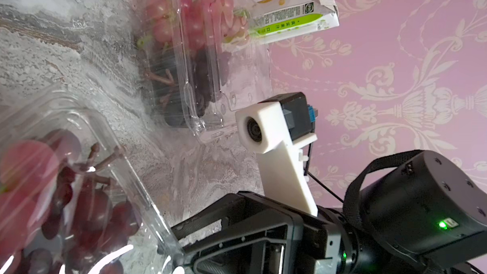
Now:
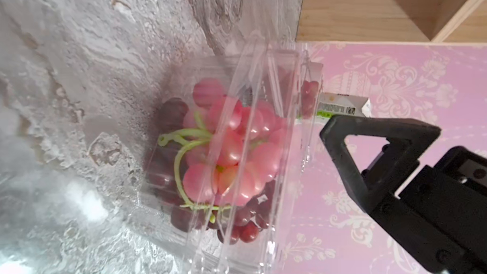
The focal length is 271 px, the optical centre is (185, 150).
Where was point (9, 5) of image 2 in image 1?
out of view
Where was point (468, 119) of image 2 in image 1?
out of view
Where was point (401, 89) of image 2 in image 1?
out of view
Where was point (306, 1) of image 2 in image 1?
out of view
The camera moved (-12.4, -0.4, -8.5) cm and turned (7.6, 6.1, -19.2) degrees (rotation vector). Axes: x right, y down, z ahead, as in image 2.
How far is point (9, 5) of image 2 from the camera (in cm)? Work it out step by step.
Match in image 1: out of view, so can't triangulate
Estimated depth ≈ 8.9 cm
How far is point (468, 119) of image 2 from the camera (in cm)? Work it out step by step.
Match in image 1: out of view, so can't triangulate
Estimated depth ≈ 61.2 cm
